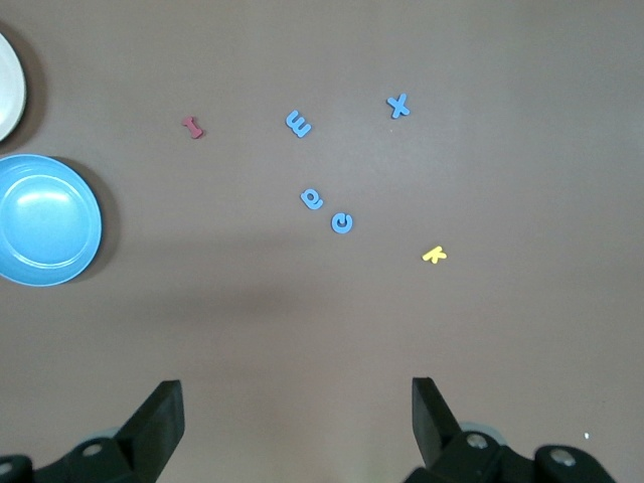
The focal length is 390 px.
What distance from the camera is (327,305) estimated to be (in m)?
0.635

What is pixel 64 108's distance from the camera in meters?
0.584

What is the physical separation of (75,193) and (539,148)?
72.2 centimetres

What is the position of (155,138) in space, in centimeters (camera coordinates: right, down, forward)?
(-25.8, -16.0, 59.3)

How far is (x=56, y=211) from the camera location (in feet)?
1.960

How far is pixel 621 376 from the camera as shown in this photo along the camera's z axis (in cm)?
66.1

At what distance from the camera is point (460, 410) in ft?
2.184

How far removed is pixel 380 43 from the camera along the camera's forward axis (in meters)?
0.578

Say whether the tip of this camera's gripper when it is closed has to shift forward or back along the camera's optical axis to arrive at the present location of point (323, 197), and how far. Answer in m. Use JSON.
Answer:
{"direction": "forward", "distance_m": 0.447}

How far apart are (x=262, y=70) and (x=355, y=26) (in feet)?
0.503

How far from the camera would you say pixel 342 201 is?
612mm

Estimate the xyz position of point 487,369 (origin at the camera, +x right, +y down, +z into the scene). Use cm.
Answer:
(27.7, 21.5, 65.6)

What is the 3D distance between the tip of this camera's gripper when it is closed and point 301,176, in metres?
0.471

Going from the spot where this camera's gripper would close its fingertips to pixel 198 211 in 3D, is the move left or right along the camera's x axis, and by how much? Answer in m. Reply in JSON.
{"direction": "left", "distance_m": 0.186}

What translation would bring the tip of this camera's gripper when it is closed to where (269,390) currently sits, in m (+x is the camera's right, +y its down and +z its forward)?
(-0.082, 0.190, 0.492)

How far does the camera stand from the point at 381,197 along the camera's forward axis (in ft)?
2.006

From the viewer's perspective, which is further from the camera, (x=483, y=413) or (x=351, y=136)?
(x=483, y=413)

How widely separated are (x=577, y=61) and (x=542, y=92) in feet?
0.215

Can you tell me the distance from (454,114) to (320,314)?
0.378m

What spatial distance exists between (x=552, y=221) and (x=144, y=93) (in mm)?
667

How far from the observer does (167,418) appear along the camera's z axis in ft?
0.439

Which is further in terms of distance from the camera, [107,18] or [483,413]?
[483,413]

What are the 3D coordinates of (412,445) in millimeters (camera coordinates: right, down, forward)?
(153, 353, 674)

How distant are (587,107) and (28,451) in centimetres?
107.8
